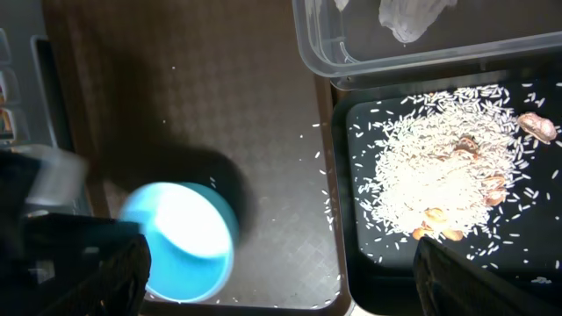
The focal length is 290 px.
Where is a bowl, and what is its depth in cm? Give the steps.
Location: (182, 213)
Edges: (164, 182), (207, 298)
Span in the image = √((207 − 164)² + (298 − 182)²) = 124 px
Real span ≈ 12.2 cm
Distance = focal length × real span / span in the image = 290 × 12.2 / 124 = 28.5 cm
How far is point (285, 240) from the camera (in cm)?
28.8
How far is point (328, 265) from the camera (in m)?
0.280
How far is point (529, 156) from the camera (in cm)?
22.0
